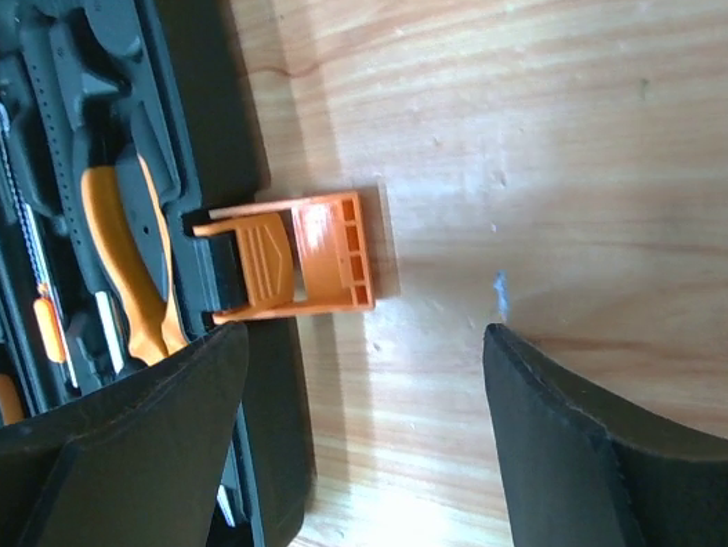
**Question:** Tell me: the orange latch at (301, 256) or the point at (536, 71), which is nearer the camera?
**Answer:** point at (536, 71)

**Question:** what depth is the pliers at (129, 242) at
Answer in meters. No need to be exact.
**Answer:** 0.19

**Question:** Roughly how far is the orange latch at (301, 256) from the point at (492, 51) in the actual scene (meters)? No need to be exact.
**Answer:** 0.08

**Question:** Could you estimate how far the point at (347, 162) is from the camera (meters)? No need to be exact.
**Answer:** 0.16

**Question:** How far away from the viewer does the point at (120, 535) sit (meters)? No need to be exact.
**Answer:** 0.08

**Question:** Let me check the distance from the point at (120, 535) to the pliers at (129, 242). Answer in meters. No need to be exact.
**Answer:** 0.13

